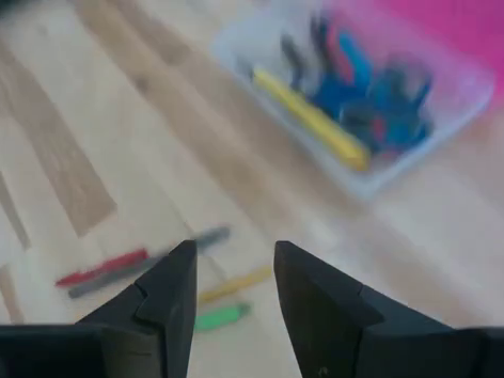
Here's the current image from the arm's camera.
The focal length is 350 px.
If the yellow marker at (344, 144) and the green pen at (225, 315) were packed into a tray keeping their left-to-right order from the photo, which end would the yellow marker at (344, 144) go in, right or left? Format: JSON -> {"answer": "right"}
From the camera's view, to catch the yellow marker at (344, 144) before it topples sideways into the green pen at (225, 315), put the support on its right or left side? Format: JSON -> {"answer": "left"}
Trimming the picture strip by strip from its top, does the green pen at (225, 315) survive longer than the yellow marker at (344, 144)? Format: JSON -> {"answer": "yes"}
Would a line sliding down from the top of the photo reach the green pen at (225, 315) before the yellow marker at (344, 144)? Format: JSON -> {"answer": "no"}
